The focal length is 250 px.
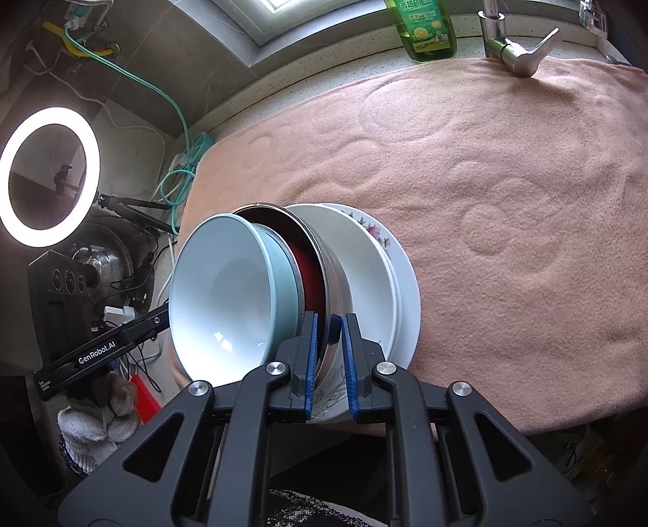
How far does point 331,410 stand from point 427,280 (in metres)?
0.13

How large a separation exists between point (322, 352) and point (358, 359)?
3.9 centimetres

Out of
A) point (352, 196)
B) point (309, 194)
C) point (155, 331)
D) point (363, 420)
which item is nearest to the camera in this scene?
point (363, 420)

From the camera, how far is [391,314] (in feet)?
0.52

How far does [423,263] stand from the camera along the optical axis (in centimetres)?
19.7

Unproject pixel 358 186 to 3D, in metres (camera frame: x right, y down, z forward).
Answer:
(0.033, -0.071, 0.247)

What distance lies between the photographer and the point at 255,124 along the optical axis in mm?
390

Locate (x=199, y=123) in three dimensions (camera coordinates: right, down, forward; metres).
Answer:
(-0.335, -0.355, 0.536)

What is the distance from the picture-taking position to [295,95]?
0.41 metres

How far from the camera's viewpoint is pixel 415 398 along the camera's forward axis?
62mm

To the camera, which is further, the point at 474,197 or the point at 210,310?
the point at 474,197

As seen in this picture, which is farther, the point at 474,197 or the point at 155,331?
the point at 474,197

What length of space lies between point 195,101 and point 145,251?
42.3 cm

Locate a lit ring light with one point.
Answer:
(49, 176)

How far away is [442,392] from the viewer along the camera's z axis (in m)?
0.07

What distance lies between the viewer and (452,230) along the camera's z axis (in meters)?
0.19

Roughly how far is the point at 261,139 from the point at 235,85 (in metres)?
0.23

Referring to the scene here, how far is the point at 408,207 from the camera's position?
0.707 feet
